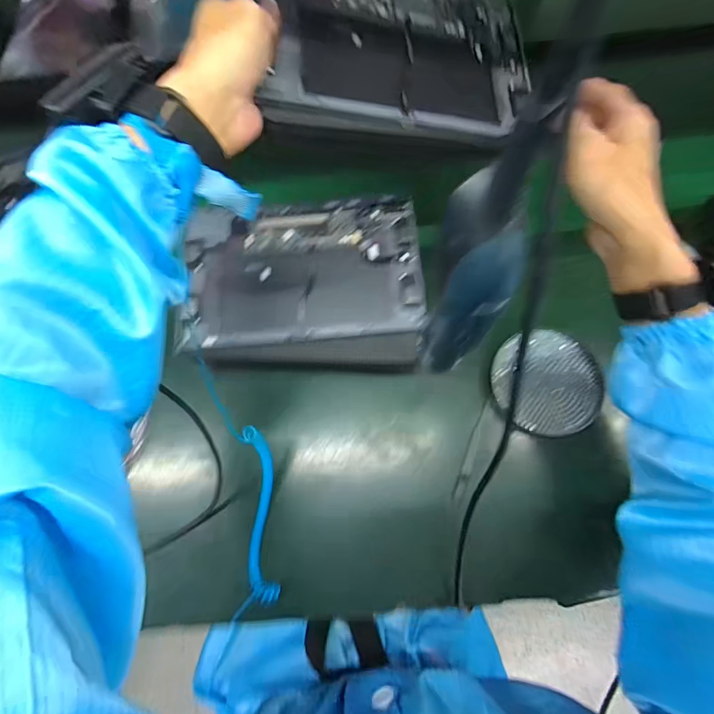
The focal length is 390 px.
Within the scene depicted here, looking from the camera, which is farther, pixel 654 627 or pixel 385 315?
pixel 385 315

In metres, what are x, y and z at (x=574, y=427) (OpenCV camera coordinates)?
(0.222, 0.072, 0.393)

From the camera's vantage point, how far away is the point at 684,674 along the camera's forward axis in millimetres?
227

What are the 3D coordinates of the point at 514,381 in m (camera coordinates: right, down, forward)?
(0.171, 0.026, 0.418)

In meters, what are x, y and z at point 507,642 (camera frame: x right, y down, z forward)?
(0.385, 0.732, 0.988)

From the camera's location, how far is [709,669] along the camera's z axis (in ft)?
0.71

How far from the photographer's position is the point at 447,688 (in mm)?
285

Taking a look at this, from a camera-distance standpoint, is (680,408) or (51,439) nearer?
(51,439)

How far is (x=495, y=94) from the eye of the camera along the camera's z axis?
0.35 m

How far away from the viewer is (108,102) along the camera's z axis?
0.22m

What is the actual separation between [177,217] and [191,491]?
0.28 meters

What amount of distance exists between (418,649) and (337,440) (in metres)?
0.27

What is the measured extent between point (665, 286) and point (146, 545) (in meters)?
0.49

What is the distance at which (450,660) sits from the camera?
1.416 feet

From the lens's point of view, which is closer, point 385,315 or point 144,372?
point 144,372

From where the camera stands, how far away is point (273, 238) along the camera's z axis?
0.43 meters

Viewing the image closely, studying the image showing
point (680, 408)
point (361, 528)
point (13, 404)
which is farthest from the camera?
point (361, 528)

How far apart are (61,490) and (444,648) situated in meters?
0.46

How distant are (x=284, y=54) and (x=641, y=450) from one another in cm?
42.4

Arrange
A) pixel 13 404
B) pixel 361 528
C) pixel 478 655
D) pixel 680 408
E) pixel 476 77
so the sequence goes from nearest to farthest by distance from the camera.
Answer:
1. pixel 13 404
2. pixel 680 408
3. pixel 476 77
4. pixel 478 655
5. pixel 361 528

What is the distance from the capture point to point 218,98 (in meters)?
0.25

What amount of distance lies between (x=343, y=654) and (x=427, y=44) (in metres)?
0.65

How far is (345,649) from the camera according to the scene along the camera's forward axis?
462mm
